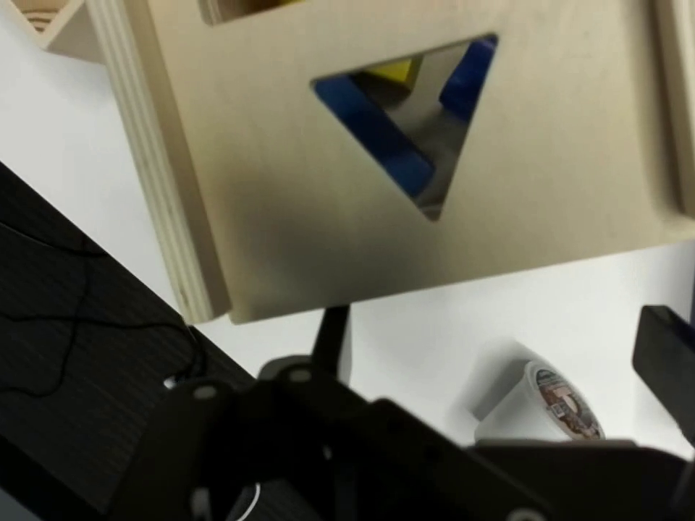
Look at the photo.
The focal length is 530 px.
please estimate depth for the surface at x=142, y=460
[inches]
Roughly 3.6 inches.
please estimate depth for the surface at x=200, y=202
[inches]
Roughly 5.9 inches.
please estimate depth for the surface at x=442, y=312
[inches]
Roughly 10.9 inches.
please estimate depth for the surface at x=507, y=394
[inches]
Roughly 11.0 inches.
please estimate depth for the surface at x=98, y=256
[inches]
Roughly 49.4 inches.
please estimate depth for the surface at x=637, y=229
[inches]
Roughly 5.0 inches.
